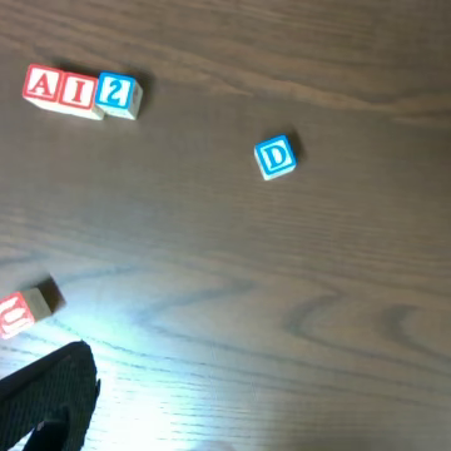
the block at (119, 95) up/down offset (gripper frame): 2.6 cm up
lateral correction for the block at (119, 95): left
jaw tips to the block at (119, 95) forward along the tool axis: 29.4 cm
